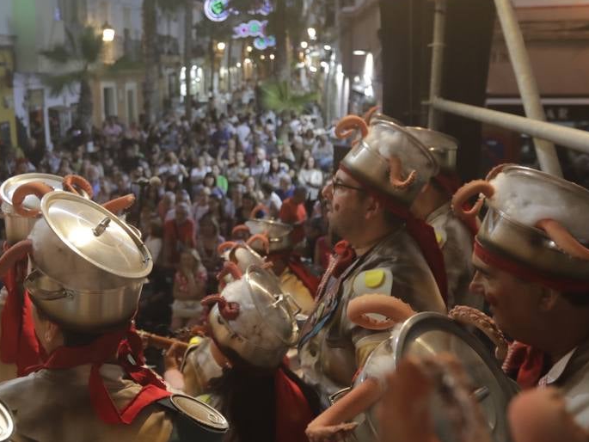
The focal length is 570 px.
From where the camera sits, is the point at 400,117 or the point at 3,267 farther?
the point at 400,117

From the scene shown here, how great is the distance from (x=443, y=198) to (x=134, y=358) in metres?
3.25

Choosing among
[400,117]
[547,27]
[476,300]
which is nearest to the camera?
[476,300]

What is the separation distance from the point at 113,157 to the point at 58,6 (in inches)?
364

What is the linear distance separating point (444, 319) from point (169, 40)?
3606 cm

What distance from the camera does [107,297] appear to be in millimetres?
1964

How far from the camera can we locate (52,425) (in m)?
1.91

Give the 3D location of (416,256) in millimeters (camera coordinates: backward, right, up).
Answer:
(-3426, 654, -187)

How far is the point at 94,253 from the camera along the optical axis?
2001 mm

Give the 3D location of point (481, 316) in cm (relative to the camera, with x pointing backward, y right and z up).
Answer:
(-242, 69, -36)

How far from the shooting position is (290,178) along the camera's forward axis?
12.0 m

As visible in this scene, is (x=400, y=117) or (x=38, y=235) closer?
(x=38, y=235)

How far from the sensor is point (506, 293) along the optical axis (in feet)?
7.40

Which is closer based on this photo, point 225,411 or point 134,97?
point 225,411

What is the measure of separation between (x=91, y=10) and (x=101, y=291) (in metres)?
26.8

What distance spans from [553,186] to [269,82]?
25.2 m

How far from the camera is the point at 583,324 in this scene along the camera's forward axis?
88.5 inches

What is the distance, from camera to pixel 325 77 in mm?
37313

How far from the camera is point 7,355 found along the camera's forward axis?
2730 millimetres

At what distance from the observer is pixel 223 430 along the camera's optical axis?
2053mm

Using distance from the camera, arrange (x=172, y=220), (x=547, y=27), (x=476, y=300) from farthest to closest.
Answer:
(x=547, y=27) > (x=172, y=220) > (x=476, y=300)

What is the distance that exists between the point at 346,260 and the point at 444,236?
100cm

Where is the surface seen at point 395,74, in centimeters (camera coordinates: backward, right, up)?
(-532, 88, 133)
